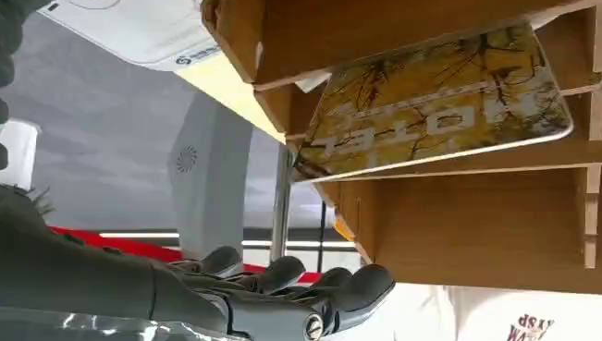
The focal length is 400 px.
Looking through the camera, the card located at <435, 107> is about 0.093 m away.
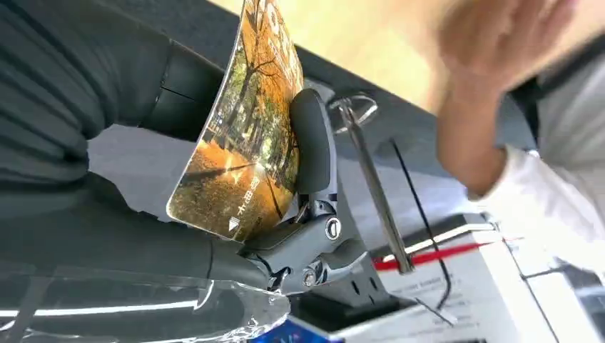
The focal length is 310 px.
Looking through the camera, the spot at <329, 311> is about 0.859 m away.
